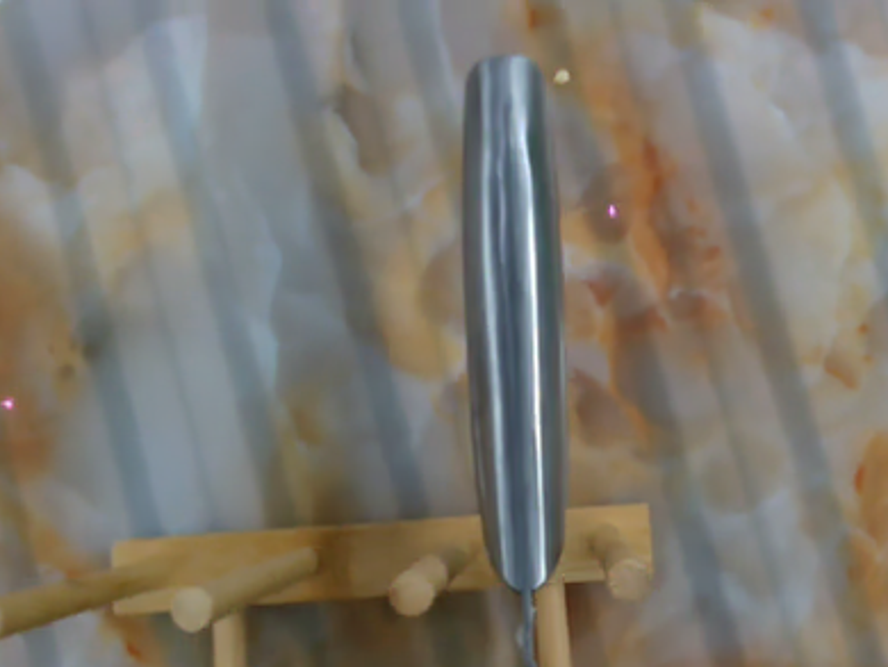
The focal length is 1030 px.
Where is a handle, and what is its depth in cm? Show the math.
Position in the image: (511, 201)
Endpoints: (466, 327), (562, 323)
Apparent span = √((562 - 466)² + (327 - 323)²) = 96 px
Real span ≈ 1.5 cm
Depth = focal length × real span / apparent span = 1030 × 1.5 / 96 = 16.1 cm
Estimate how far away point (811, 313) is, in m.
0.32
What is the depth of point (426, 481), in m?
0.32
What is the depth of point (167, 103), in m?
0.32
